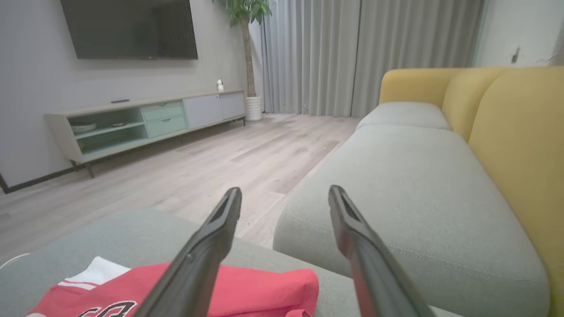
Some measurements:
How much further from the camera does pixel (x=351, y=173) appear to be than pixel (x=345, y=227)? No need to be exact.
About 0.6 metres.
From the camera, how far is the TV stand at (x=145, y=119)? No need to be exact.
About 1.9 metres.
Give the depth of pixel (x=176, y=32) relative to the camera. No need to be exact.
About 2.3 metres.
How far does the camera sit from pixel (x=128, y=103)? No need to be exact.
About 1.9 metres.
